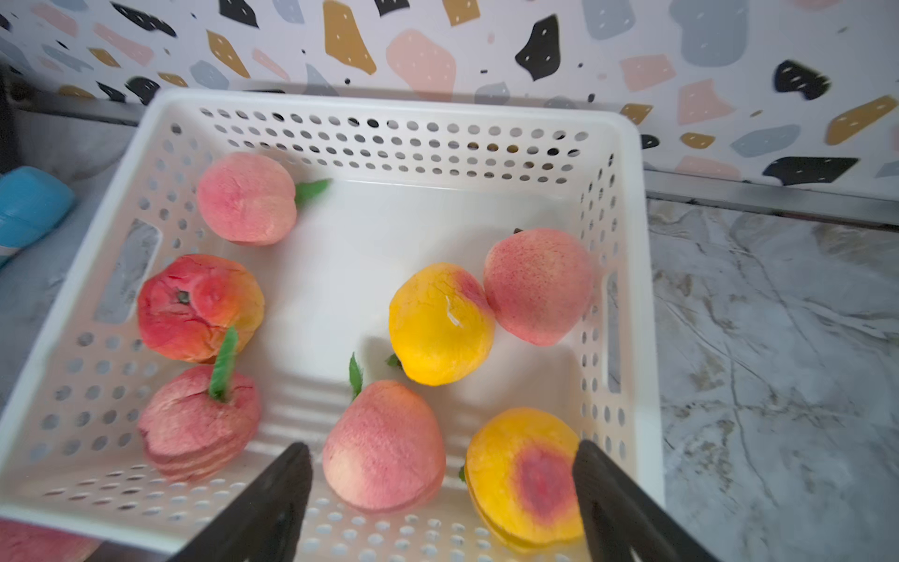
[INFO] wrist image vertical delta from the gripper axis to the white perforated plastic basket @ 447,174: 1.7 inches up.
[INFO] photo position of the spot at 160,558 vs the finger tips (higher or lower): Lower.
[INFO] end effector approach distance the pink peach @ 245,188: 6.4 inches.
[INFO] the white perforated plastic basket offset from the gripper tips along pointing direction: 8.4 inches.
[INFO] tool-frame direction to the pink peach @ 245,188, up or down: Up.
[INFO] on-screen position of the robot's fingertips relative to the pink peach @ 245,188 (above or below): Below.
